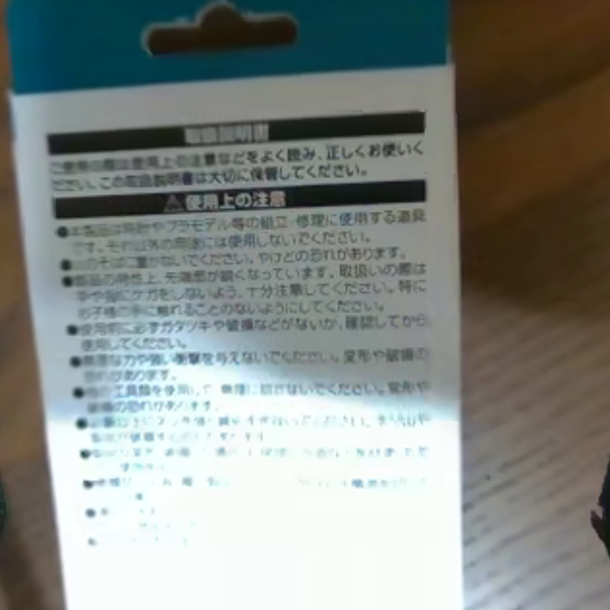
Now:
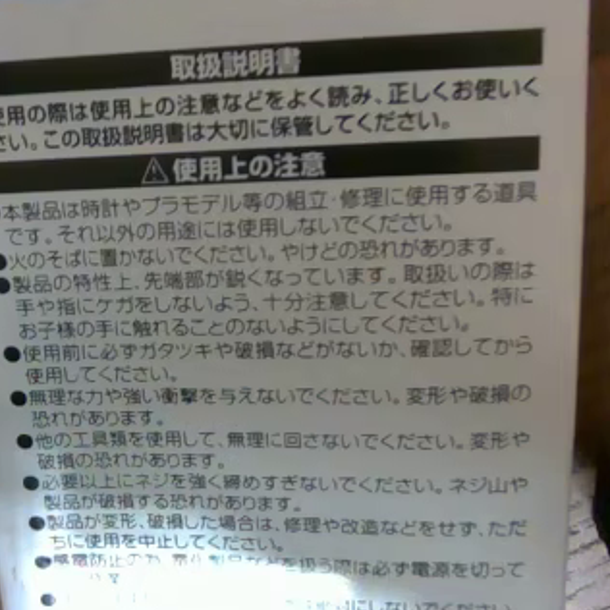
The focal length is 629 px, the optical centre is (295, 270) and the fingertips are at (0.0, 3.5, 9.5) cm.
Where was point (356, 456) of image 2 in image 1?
[310, 400]
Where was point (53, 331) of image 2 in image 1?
[101, 313]
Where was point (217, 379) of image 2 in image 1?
[214, 346]
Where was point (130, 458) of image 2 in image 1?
[152, 404]
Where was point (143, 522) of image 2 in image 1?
[160, 453]
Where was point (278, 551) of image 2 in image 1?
[257, 474]
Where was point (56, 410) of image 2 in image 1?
[102, 369]
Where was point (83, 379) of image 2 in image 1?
[122, 347]
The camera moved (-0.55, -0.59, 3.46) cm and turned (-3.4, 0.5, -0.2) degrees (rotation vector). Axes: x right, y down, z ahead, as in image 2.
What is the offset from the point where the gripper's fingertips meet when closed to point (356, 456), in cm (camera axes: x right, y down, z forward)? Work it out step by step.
Same point in image 1: (310, 400)
Lens distortion: small
Corrected for the turn = (310, 400) rotated by (3.4, -0.5, 0.2) degrees = (304, 362)
Parallax in y = 362 − 456 = -94 px
Pixels from centre = 362 − 270 = 92 px
Depth = (focal length × move down − pixels from centre × move ahead) / parallax = (629 × (-0.59) − 92 × 3.46) / (-94) = (-371.11 − 318.32) / (-94) = -689.43 / (-94) = 7.3 cm
Right of the camera = (x − centre x) × depth / focal length = (356 − 295) × 7.3 / 629 = 0.7 cm
Down from the camera = (y − centre y) × depth / focal length = (456 − 270) × 7.3 / 629 = 2.2 cm
Offset = (right, down, depth) − fingertips = (0.7, 2.2, 7.3) − (0.0, 3.5, 9.5) = (0.7, -1.3, -2.2) cm
If I closed now, would that point be between the fingertips? no
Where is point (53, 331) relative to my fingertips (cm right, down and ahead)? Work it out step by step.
Same point in image 1: (101, 313)
Lens distortion: small
Corrected for the turn = (101, 313) rotated by (3.4, -0.5, 0.2) degrees = (95, 275)
Parallax in y = 275 − 331 = -56 px
Pixels from centre = 275 − 270 = 5 px
Depth = (focal length × move down − pixels from centre × move ahead) / parallax = (629 × (-0.59) − 5 × 3.46) / (-56) = (-371.11 − 17.3) / (-56) = -388.41 / (-56) = 6.9 cm
Right of the camera = (x − centre x) × depth / focal length = (53 − 295) × 6.9 / 629 = -2.7 cm
Down from the camera = (y − centre y) × depth / focal length = (331 − 270) × 6.9 / 629 = 0.7 cm
Offset = (right, down, depth) − fingertips = (-2.7, 0.7, 6.9) − (0.0, 3.5, 9.5) = (-2.7, -2.8, -2.6) cm
If I closed now, would that point be between the fingertips? no
